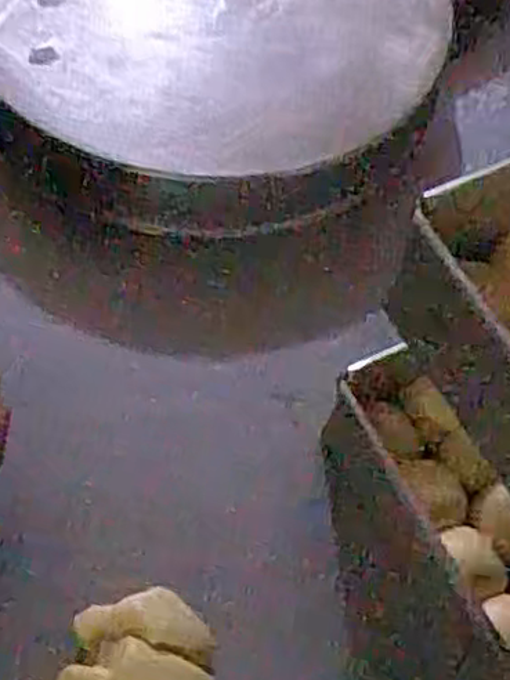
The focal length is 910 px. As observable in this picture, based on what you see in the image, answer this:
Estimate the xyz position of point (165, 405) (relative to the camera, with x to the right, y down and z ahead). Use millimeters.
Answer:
(-47, 35, 466)

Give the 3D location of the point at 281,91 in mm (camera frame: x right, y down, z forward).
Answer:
(14, -141, 528)

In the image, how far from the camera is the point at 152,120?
0.510 meters

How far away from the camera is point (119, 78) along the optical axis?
0.520 meters

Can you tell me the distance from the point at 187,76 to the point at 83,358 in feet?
0.574

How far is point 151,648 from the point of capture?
0.381 metres

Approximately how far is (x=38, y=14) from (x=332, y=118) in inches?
7.41

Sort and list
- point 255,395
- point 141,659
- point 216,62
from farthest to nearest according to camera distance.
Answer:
point 216,62 → point 255,395 → point 141,659

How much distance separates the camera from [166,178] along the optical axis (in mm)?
496

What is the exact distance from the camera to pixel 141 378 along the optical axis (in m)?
0.476

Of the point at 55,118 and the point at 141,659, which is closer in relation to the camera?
the point at 141,659

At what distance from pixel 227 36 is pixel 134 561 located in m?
0.312

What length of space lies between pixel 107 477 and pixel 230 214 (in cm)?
15.9

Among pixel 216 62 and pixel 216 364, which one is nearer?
pixel 216 364

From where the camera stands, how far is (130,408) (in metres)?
0.464

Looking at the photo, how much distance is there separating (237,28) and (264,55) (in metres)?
0.028

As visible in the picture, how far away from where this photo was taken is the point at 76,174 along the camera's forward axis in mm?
507

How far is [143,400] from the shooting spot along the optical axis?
1.535 feet

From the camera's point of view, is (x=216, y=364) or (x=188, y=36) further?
(x=188, y=36)

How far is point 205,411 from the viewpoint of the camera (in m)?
0.467

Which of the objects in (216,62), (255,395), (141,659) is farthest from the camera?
(216,62)

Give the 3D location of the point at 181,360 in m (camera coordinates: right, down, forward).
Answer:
(-0.040, 0.011, 0.484)

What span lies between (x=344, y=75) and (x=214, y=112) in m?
0.080
